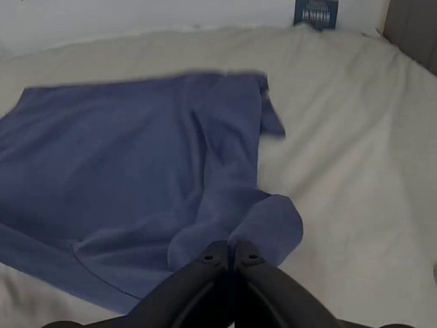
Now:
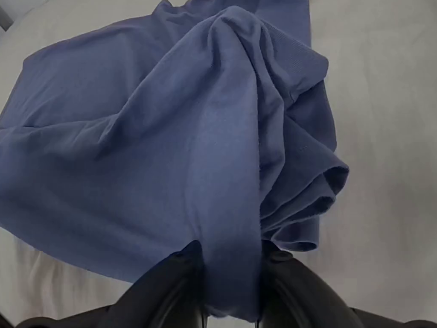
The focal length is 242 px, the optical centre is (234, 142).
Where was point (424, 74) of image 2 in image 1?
[390, 296]
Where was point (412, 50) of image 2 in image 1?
[383, 269]
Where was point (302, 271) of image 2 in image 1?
on the gripper
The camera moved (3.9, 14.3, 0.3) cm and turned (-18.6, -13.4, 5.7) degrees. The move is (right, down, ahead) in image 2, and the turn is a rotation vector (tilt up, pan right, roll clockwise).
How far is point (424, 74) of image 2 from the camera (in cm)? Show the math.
Match in image 1: (390, 296)
Lens distortion: too large to triangulate
Estimated depth ≈ 17.4 cm
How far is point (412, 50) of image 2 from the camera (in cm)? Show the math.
Match in image 1: (383, 269)
Lens distortion: too large to triangulate
Estimated depth ≈ 18.7 cm
